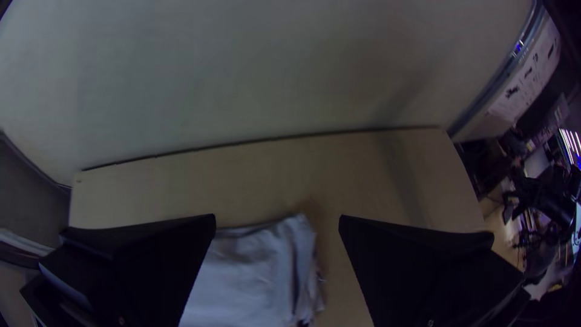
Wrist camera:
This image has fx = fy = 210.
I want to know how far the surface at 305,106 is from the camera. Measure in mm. 420 millimetres
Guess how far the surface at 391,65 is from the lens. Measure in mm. 349 millimetres
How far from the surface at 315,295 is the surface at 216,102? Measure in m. 0.394 metres
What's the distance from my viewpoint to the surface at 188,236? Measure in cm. 7.4 centimetres
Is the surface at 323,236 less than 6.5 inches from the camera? no
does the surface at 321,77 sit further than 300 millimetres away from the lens yes
